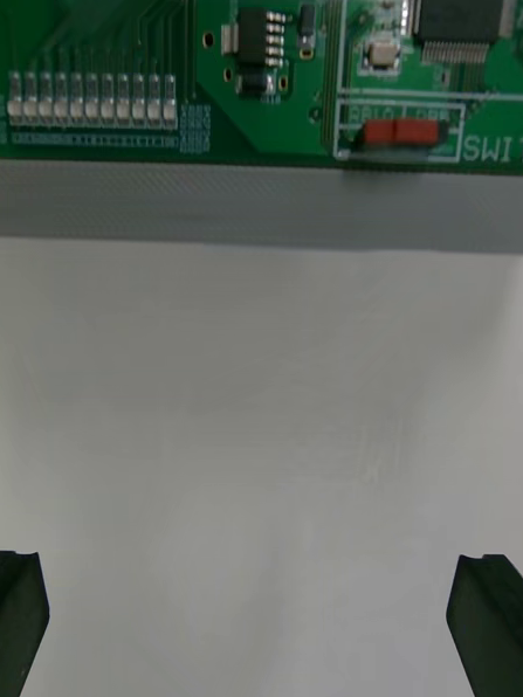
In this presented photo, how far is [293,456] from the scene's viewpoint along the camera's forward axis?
0.218m

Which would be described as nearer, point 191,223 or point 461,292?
point 191,223

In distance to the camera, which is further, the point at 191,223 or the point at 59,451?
the point at 59,451

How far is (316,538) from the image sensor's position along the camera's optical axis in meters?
0.226

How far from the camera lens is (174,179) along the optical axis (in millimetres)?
60

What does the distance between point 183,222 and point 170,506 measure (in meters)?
0.190

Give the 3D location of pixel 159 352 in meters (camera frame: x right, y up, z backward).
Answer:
(-0.046, -0.002, -0.208)

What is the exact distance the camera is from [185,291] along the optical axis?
0.203 meters

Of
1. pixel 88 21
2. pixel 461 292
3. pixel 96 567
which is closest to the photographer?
pixel 88 21

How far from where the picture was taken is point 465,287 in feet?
0.663

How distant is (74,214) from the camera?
62mm

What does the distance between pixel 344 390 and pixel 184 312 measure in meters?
0.081

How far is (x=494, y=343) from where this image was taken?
20.7 centimetres

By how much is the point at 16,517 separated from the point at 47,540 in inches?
0.73

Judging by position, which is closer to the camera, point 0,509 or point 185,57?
point 185,57

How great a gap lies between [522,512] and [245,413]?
5.62 inches

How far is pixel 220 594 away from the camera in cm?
22.6

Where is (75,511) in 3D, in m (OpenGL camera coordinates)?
(-0.091, -0.080, -0.224)

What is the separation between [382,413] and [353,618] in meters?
0.108

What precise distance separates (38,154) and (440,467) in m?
0.212

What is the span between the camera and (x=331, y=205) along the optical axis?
2.41 inches

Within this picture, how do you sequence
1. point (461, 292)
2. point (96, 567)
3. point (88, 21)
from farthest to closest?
point (96, 567)
point (461, 292)
point (88, 21)

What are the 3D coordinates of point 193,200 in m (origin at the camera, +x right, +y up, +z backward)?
(-0.009, 0.020, -0.061)
